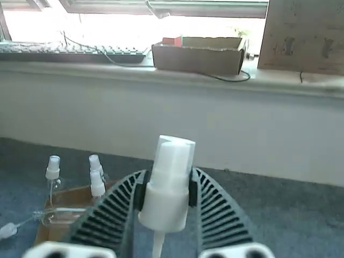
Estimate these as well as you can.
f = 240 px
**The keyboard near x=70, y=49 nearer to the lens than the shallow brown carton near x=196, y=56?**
No

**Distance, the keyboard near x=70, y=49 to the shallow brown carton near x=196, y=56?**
Approximately 302mm

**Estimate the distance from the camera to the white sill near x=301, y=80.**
Approximately 462mm

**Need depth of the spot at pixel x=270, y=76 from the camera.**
Approximately 480mm

